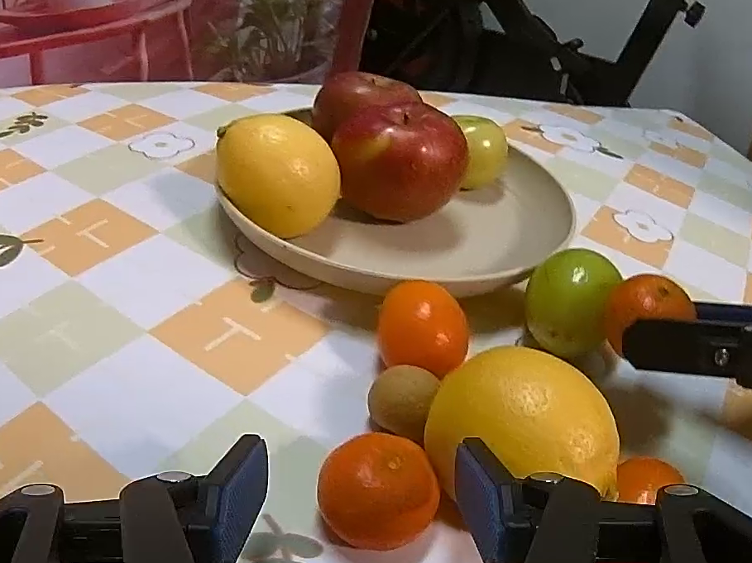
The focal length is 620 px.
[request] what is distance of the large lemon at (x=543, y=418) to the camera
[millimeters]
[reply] 165 millimeters
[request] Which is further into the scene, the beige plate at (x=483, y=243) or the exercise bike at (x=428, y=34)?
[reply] the exercise bike
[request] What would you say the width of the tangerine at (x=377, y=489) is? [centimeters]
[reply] 3.5 centimeters
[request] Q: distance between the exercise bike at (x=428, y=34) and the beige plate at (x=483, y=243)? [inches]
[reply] 45.6 inches
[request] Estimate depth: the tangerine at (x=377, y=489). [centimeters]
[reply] 16.5 centimeters
